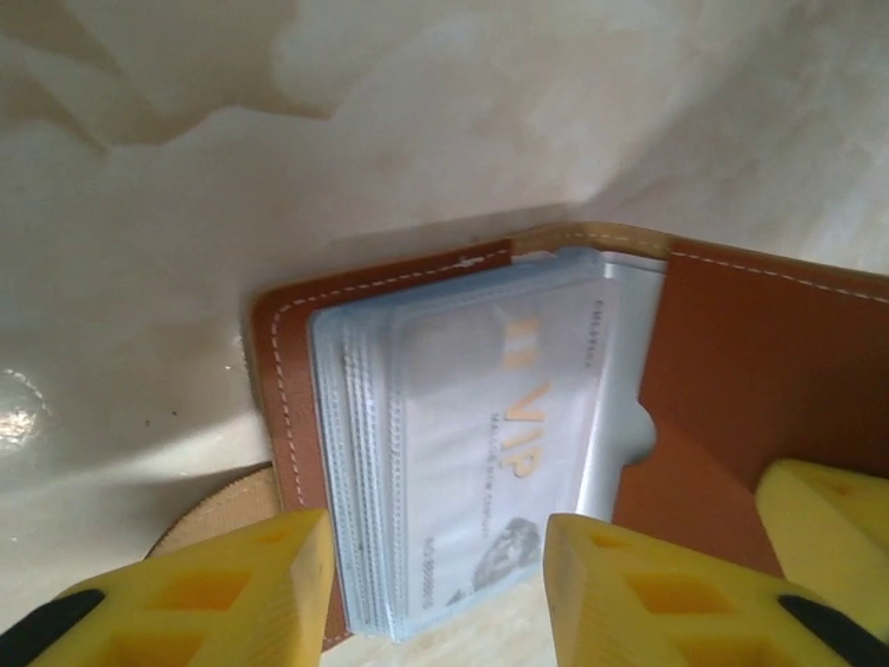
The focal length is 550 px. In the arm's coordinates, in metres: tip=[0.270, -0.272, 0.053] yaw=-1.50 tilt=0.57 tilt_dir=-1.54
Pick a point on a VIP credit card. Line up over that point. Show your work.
VIP credit card: at (486, 418)
Going straight down, the gripper lands at: (369, 452)
Error right in the picture ≈ 0.027 m
Error up in the picture ≈ 0.000 m
Picture right, in the arm's axes = (cos(yaw), sin(yaw)) = (cos(-1.50), sin(-1.50)) = (0.071, -0.997)
Picture up, in the arm's axes = (-sin(yaw), cos(yaw)) = (0.997, 0.071)
Move = error right * picture right + error up * picture up = 0.027 * (0.071, -0.997) + 0.000 * (0.997, 0.071) = (0.002, -0.027) m
Goal = tip + move = (0.270, -0.272) + (0.002, -0.027) = (0.272, -0.299) m
Distance to move = sqrt(0.002^2 + (-0.027)^2) = 0.027 m
Lined up before the move (within 0.02 m)? 0.027 >= 0.02, so no
